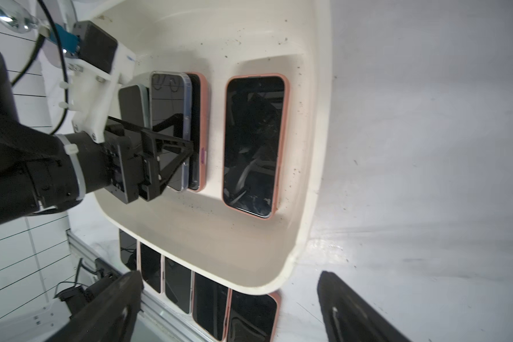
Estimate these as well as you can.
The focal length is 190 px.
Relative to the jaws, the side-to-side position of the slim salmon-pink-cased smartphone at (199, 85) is 1.6 inches to the left.
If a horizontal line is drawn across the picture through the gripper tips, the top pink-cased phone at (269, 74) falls above it.
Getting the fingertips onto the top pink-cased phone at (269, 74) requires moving 1.5 inches to the right, 3.3 inches up and 6.0 inches forward.
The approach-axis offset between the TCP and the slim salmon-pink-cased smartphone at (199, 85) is 7.7 inches.
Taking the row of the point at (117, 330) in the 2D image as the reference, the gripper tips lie above it.
